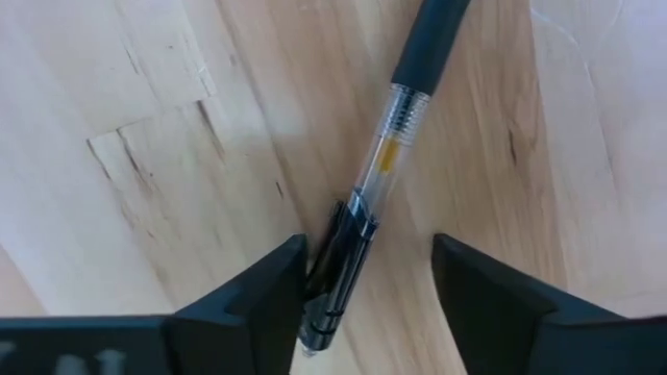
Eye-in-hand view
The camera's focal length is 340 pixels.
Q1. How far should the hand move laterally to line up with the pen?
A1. Left: 0.2 inches

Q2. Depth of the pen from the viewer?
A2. Approx. 3.4 inches

